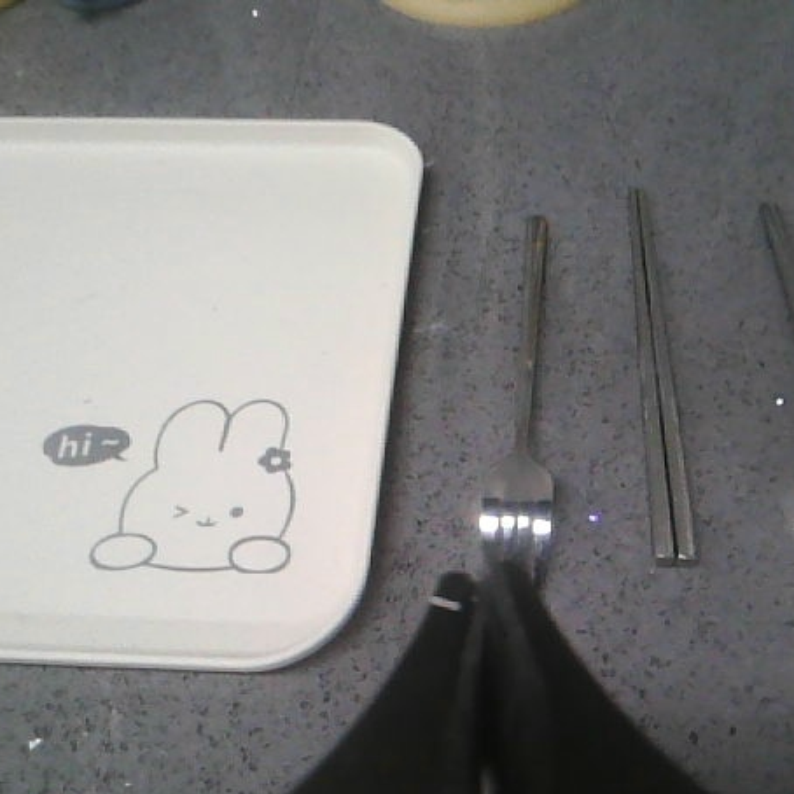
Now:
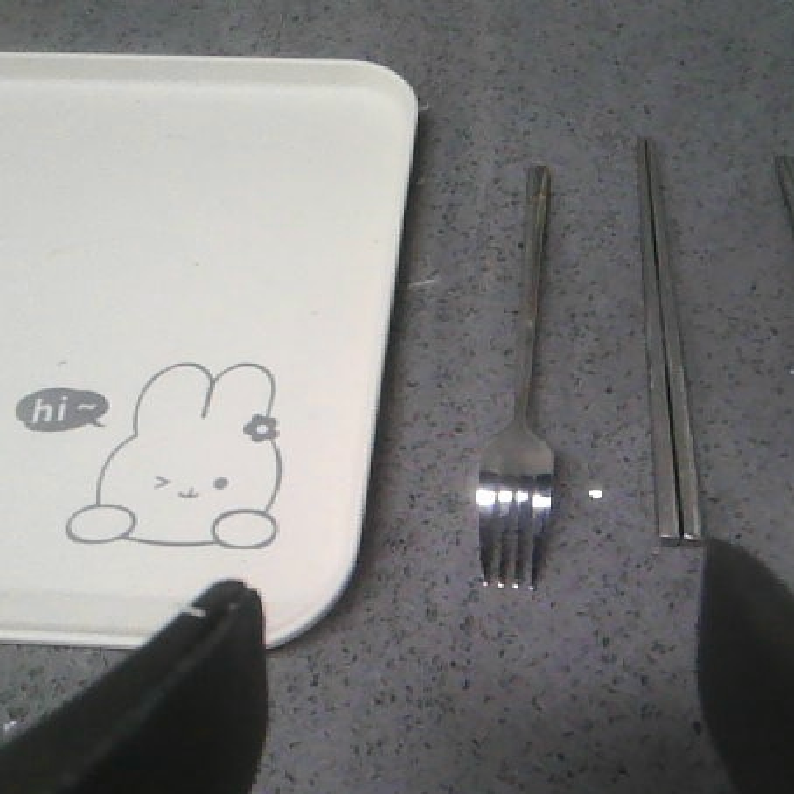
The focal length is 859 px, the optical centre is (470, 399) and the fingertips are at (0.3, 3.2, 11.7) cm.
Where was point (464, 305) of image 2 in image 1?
[467, 343]
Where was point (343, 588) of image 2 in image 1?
[353, 609]
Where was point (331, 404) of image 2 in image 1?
[341, 437]
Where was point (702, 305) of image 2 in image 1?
[692, 341]
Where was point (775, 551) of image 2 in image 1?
[766, 570]
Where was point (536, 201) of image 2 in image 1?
[534, 248]
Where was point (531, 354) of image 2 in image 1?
[531, 389]
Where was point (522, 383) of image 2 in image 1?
[522, 417]
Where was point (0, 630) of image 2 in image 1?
[27, 652]
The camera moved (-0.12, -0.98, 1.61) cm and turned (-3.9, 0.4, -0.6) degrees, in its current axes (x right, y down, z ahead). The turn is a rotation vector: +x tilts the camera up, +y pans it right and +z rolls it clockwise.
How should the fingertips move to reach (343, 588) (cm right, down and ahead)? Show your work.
Same point in image 1: (353, 609)
Lens distortion: small
Without the rotation = (353, 609) rotated by (3.9, -0.4, 0.6) degrees = (347, 547)
Parallax in y = 547 - 588 = -41 px
Pixels from centre = 547 - 399 = 148 px
Depth = (focal length × move down - pixels from centre × move ahead) / parallax = (859 × (-0.98) - 148 × 1.61) / (-41) = (-841.82 - 238.28) / (-41) = -1080.1 / (-41) = 26.3 cm
Right of the camera = (x - centre x) × depth / focal length = (343 - 470) × 26.3 / 859 = -3.9 cm
Down from the camera = (y - centre y) × depth / focal length = (588 - 399) × 26.3 / 859 = 5.8 cm
From the fingertips = (right, down, depth) - fingertips = (-3.9, 5.8, 26.3) - (0.3, 3.2, 11.7) = (-4.2, 2.6, 14.6) cm
Between the fingers? no
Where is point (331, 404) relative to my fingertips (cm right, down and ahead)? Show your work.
Same point in image 1: (341, 437)
Lens distortion: small
Without the rotation = (341, 437) rotated by (3.9, -0.4, 0.6) degrees = (335, 377)
Parallax in y = 377 - 404 = -27 px
Pixels from centre = 377 - 399 = -22 px
Depth = (focal length × move down - pixels from centre × move ahead) / parallax = (859 × (-0.98) - (-22) × 1.61) / (-27) = (-841.82 - (-35.42)) / (-27) = -806.4 / (-27) = 29.9 cm
Right of the camera = (x - centre x) × depth / focal length = (331 - 470) × 29.9 / 859 = -4.8 cm
Down from the camera = (y - centre y) × depth / focal length = (404 - 399) × 29.9 / 859 = 0.2 cm
From the fingertips = (right, down, depth) - fingertips = (-4.8, 0.2, 29.9) - (0.3, 3.2, 11.7) = (-5.1, -3.0, 18.2) cm
Between the fingers? no
